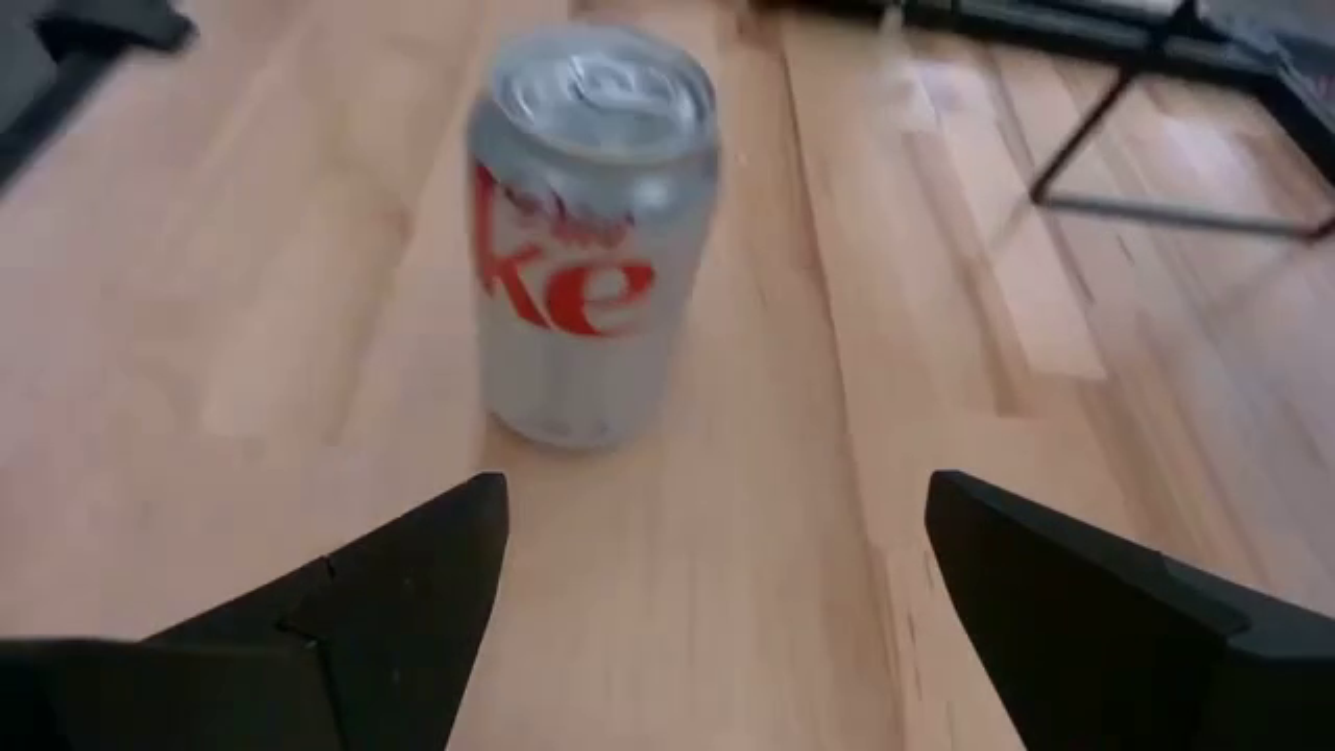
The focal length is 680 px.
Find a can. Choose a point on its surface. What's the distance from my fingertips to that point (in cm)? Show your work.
Where the fingertips would meet: at (728, 494), depth ≈ 10.9 cm
Can: at (591, 230), depth ≈ 15.6 cm
Ahead = object depth - fingertip depth = 15.6 - 10.9 = 4.7 cm
Right of the fingertips ≈ -2.7 cm
Down from the fingertips ≈ -5.3 cm
Distance = sqrt(ahead^2 + right^2 + down^2) = sqrt(4.7^2 + (-2.7)^2 + (-5.3)^2) = 7.6 cm
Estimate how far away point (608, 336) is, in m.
0.186
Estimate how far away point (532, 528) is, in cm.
21.9
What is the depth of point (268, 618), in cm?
6.0
